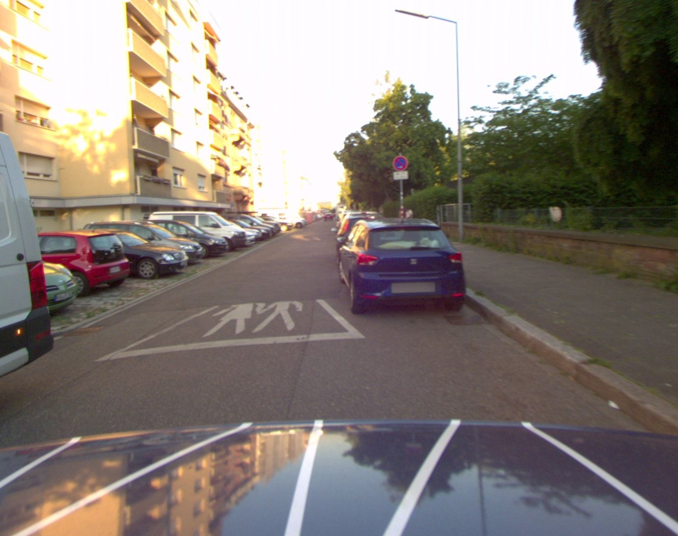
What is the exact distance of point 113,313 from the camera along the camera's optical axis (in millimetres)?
8240

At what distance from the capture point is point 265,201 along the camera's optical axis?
55415 millimetres

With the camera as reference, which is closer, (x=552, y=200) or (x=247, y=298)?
(x=247, y=298)

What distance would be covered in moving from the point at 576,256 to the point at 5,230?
30.8 feet

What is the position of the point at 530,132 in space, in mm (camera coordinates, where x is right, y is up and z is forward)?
(8164, 5849, 17187)

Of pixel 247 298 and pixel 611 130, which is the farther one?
pixel 247 298

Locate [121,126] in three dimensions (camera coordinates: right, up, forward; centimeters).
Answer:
(-1196, 772, 2074)

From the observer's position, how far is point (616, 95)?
560 cm

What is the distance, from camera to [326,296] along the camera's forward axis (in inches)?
334

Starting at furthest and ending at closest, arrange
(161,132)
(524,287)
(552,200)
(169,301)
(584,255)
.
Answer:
(161,132)
(552,200)
(169,301)
(584,255)
(524,287)

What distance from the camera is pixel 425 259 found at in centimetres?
602

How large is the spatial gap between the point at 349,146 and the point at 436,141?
786 cm

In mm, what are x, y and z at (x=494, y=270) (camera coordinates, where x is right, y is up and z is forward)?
(3626, -11, 9834)

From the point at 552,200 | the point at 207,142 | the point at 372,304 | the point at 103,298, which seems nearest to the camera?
the point at 372,304

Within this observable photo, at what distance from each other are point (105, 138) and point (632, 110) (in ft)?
76.3

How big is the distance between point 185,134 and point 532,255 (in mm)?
26816

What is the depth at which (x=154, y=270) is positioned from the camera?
1145cm

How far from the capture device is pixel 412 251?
23.7 ft

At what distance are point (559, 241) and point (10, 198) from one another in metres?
9.61

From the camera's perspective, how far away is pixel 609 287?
23.7 feet

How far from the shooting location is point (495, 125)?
17.7 meters

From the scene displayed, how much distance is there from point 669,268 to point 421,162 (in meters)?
28.3

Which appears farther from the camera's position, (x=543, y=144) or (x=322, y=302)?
(x=543, y=144)
